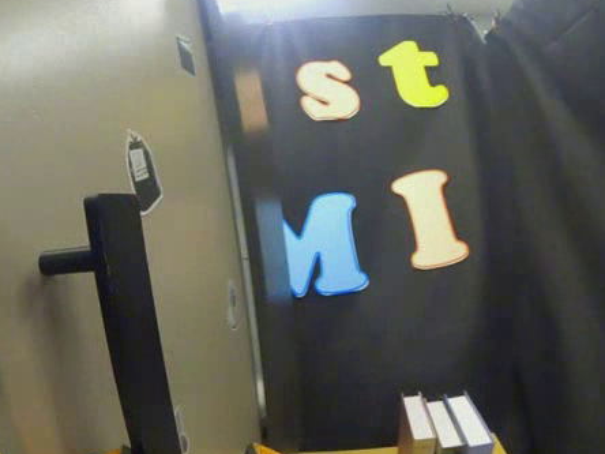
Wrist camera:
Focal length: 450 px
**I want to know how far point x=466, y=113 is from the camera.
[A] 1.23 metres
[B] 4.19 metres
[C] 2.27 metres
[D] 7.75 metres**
A

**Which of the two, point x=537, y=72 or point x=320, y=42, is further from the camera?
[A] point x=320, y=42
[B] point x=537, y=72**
A

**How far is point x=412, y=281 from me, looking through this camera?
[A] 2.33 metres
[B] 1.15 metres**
B

